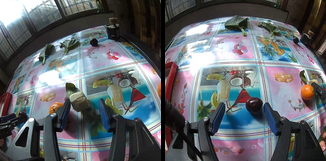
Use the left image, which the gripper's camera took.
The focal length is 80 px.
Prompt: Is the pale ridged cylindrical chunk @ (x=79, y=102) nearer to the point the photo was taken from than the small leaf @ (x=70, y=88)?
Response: Yep

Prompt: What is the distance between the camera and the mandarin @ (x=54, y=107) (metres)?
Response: 0.116 metres

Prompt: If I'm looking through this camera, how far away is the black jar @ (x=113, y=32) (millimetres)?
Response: 234 millimetres

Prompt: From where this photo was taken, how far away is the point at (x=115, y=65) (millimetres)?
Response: 168 millimetres

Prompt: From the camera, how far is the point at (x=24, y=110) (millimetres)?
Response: 178 millimetres

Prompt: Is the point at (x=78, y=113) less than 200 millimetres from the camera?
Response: Yep

